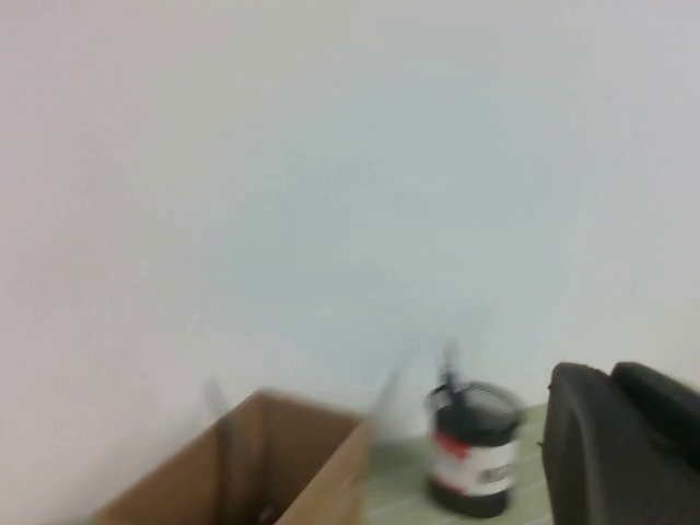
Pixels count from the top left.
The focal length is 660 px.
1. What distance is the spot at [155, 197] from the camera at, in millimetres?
About 528 millimetres.
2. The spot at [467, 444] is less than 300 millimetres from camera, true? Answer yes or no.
No.
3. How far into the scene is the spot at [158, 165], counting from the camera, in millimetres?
About 519 millimetres.
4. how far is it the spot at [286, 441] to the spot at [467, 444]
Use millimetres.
About 167 millimetres.
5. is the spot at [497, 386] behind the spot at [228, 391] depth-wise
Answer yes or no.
Yes.
